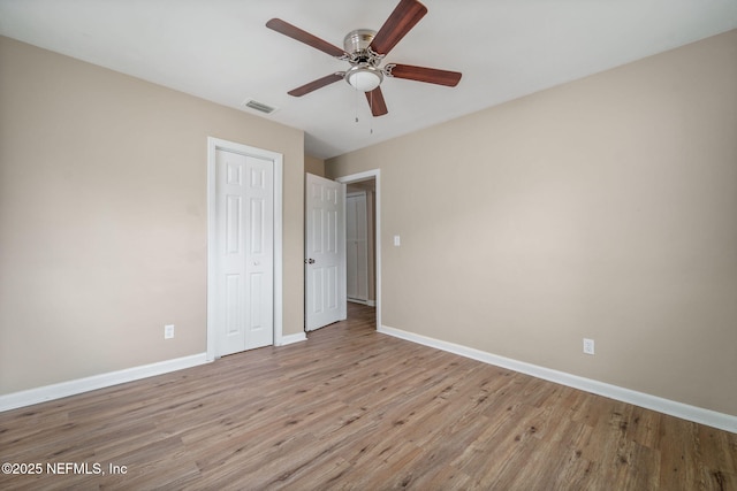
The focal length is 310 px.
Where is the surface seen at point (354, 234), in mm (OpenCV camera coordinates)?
(-295, -236, 6277)

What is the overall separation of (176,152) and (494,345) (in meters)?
3.55

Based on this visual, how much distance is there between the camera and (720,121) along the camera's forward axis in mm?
2006

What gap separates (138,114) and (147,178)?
55 centimetres

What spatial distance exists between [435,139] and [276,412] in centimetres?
310

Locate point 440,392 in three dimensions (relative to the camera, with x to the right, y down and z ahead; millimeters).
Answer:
(571, 1170, 2430)

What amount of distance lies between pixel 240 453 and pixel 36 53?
122 inches

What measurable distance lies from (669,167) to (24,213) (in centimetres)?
457

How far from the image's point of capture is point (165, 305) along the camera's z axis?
2748mm

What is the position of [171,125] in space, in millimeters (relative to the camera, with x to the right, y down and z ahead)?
(-1801, -1092, 2793)

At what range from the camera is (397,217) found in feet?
12.8

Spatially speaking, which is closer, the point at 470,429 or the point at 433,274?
the point at 470,429

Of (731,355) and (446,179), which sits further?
(446,179)

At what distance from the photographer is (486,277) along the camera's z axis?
312cm

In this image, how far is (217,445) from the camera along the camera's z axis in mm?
1777

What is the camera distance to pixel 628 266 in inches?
91.6

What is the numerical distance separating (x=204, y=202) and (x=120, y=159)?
0.71m

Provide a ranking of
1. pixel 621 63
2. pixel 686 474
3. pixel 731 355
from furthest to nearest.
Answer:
pixel 621 63 > pixel 731 355 > pixel 686 474

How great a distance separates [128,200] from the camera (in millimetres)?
2566

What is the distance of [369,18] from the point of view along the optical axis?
187 centimetres

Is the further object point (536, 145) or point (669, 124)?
point (536, 145)

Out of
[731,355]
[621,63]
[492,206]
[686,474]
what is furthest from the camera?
[492,206]

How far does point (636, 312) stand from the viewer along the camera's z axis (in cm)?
229
